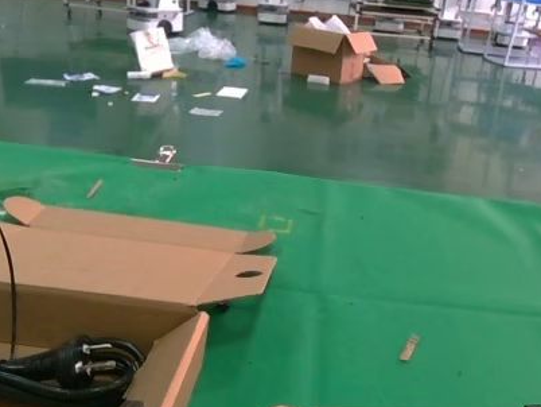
Q1. Farther one, pixel (343, 229) or pixel (8, 387)? Tell me briefly.
A1. Of pixel (343, 229) and pixel (8, 387), the one sitting further away is pixel (343, 229).

Q2. Farther one, pixel (116, 369) or pixel (61, 74)? Tell me briefly.
A2. Of pixel (116, 369) and pixel (61, 74), the one sitting further away is pixel (61, 74).

Q3. Farther one, pixel (146, 139) or pixel (397, 55)? Tell me briefly.
A3. Of pixel (146, 139) and pixel (397, 55), the one sitting further away is pixel (397, 55).

Q4. please estimate depth for pixel (66, 247)
Tell me briefly.
A4. Along the camera's viewing axis, pixel (66, 247) is 52 centimeters out.

Q5. what is distance between pixel (66, 247) and pixel (116, 369)
Tell me briefly.
A5. Pixel (66, 247) and pixel (116, 369) are 19 centimeters apart.

